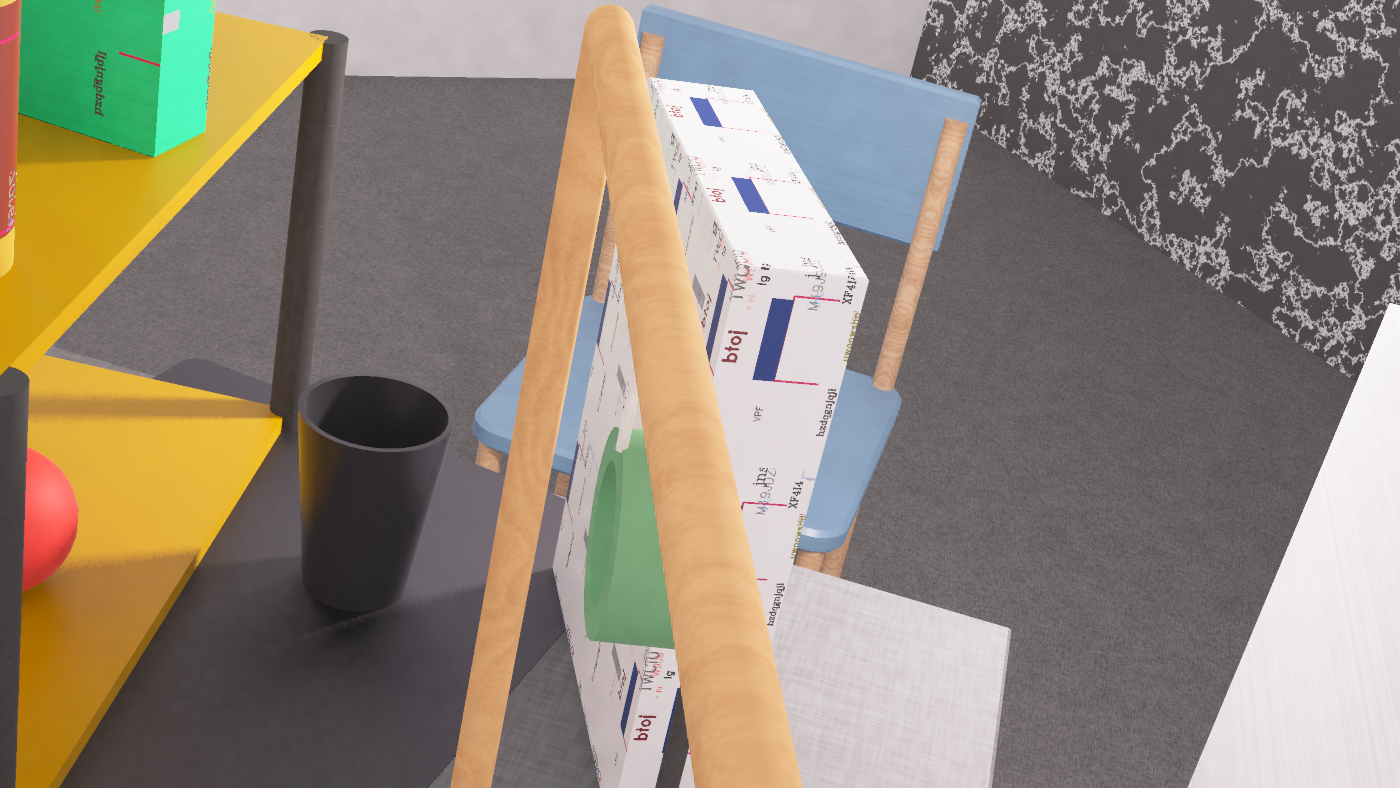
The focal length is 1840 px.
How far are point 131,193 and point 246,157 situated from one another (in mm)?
3103

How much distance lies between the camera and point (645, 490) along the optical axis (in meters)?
0.38

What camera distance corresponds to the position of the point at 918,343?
3.58 metres

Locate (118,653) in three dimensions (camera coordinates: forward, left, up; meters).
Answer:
(0.809, 0.256, -0.114)

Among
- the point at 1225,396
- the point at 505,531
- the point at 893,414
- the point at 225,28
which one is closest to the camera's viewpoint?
the point at 505,531

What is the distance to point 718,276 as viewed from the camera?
68.8cm

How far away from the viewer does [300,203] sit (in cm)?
95.2

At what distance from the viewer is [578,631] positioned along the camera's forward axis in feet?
2.88

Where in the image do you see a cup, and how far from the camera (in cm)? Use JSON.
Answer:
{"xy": [366, 486], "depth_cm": 84.2}

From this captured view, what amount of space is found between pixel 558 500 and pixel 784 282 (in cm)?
37.2

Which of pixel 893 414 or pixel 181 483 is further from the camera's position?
pixel 893 414

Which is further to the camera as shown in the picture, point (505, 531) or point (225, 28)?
point (225, 28)

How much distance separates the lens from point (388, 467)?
2.749ft

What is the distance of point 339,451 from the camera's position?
0.83 m

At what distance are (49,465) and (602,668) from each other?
10.36 inches

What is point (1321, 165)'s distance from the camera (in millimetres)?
3880

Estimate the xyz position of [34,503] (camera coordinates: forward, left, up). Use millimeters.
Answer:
(800, 290, -48)

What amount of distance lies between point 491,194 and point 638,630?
3.46m
